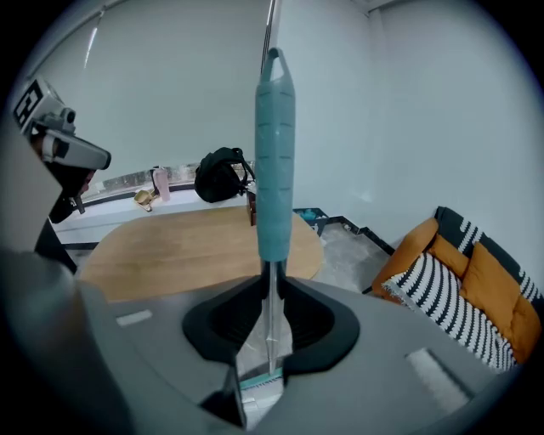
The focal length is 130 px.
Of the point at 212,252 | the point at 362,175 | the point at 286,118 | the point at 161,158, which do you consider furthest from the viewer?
the point at 362,175

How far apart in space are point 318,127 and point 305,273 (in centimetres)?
97.8

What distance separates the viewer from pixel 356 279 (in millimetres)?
778

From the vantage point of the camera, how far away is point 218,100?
72.3 cm

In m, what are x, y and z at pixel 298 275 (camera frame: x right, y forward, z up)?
(0.070, 0.334, -0.168)

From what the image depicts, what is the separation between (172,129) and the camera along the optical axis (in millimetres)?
709

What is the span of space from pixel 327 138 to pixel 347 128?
0.763ft

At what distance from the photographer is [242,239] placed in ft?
1.483

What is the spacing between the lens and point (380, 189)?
3.302 feet

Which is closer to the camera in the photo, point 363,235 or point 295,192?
point 295,192

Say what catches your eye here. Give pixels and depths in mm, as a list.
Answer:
- broom (274,154): 76 mm

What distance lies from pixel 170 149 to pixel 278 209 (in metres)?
1.188

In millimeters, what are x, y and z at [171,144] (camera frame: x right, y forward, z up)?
(-795, 765, 550)

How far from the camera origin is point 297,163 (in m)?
0.916

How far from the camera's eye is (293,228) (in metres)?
0.530

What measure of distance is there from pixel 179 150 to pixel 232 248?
0.956 metres

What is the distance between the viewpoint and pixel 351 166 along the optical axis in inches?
42.56

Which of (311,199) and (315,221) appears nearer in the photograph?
(315,221)
